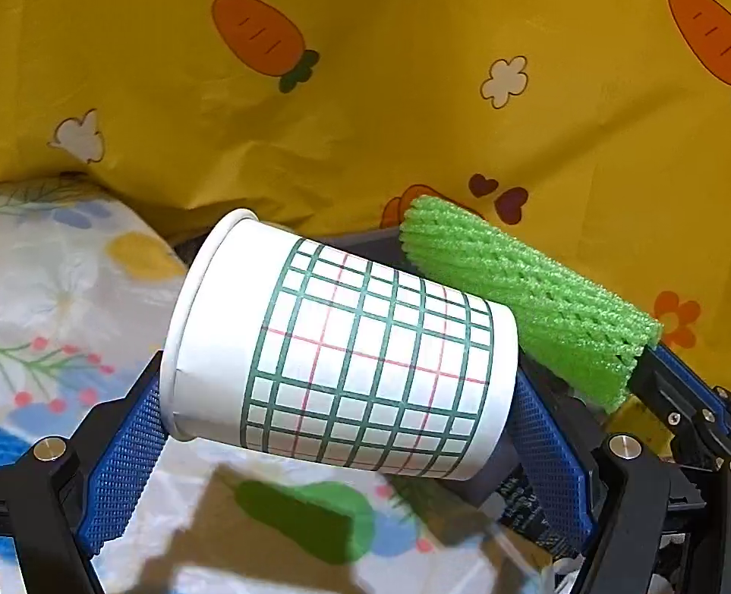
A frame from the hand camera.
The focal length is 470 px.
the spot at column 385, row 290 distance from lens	108 millimeters
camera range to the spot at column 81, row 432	80 millimeters
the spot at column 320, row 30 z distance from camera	508 millimeters
